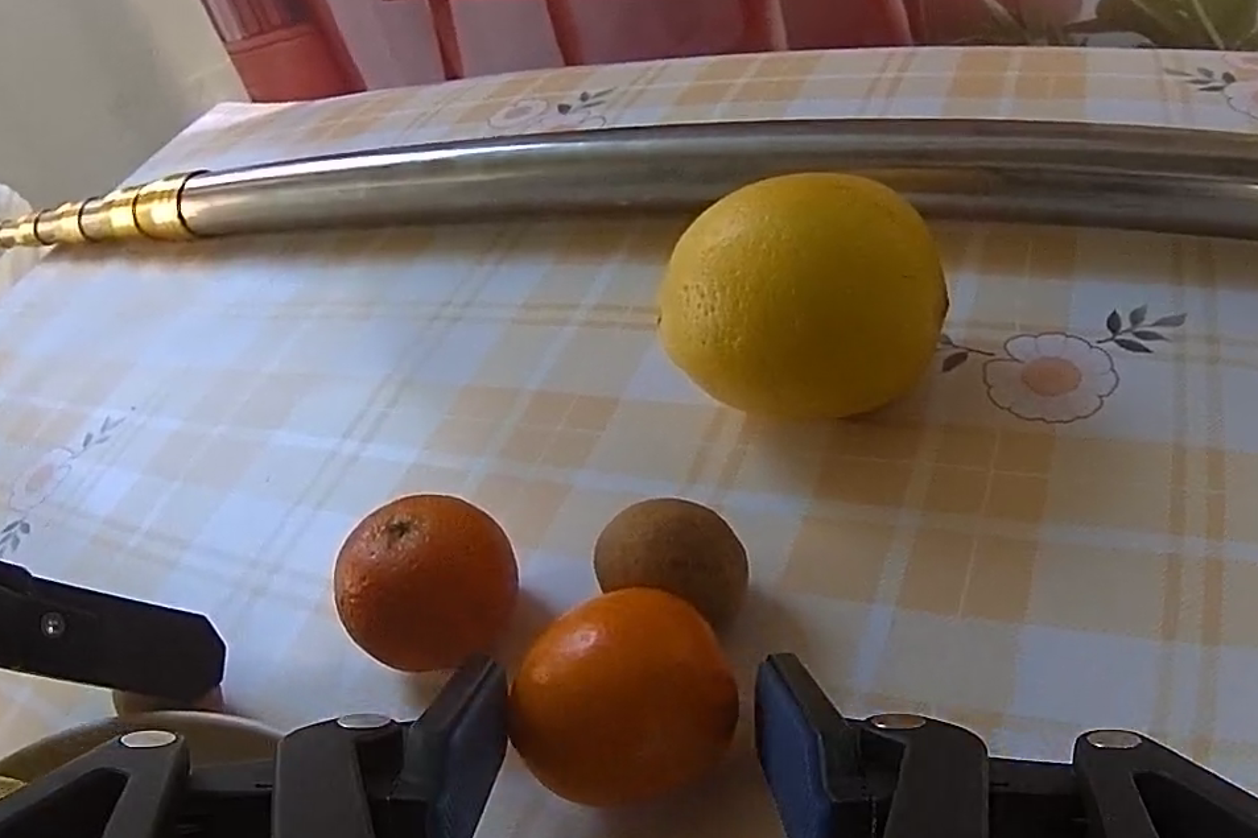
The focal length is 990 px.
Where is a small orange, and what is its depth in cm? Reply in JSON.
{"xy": [626, 700], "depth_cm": 13.2}
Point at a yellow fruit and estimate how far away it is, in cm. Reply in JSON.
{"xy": [803, 294], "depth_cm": 18.7}
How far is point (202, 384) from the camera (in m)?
0.31
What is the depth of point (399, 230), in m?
0.34
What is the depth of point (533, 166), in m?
0.30
